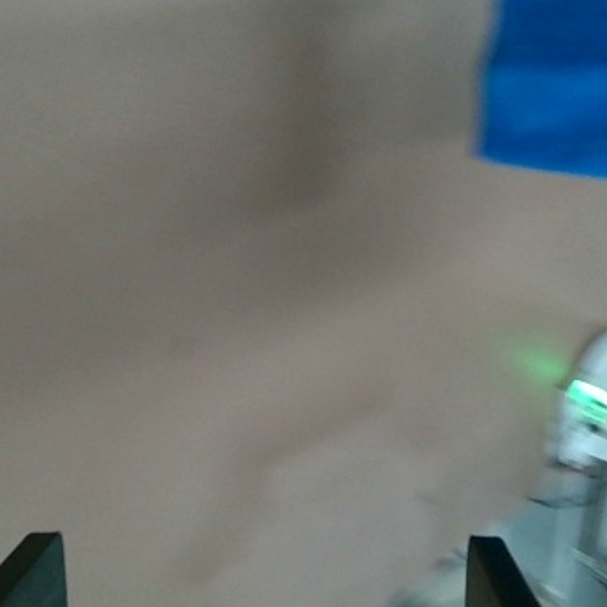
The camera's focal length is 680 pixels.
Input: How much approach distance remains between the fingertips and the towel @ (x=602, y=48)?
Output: approximately 28.5 centimeters
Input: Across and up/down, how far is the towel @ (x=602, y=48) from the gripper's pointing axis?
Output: right 19.7 centimeters and up 21.0 centimeters
